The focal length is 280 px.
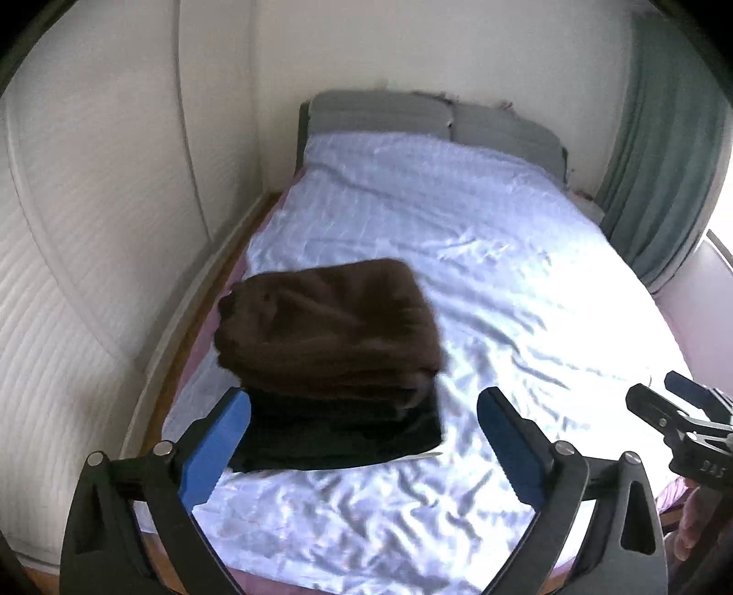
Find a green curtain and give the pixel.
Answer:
(660, 182)

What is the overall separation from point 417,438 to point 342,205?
0.817 m

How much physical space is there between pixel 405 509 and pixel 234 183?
6.278 feet

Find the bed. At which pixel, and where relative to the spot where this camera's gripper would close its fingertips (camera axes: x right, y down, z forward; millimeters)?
(504,284), offset (368, -102, 532)

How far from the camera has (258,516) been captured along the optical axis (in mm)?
321

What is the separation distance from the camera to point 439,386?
1.574 feet

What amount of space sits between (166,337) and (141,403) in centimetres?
34.4

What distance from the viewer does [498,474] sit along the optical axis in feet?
1.224

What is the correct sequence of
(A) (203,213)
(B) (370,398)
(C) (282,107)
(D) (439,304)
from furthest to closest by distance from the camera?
1. (C) (282,107)
2. (A) (203,213)
3. (D) (439,304)
4. (B) (370,398)

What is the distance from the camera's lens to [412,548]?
302mm

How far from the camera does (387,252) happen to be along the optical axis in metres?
0.730

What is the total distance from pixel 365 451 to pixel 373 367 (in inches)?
6.33

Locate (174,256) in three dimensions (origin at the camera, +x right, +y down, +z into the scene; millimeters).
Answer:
(-894, -256, 1121)

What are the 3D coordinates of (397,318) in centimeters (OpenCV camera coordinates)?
(3.7, 0.9, 29.4)

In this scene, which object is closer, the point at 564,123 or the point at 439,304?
the point at 439,304

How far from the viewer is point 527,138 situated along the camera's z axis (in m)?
1.380

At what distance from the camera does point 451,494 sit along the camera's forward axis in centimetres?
35.8

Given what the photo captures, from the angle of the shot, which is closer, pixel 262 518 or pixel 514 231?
pixel 262 518

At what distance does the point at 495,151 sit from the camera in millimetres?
1384
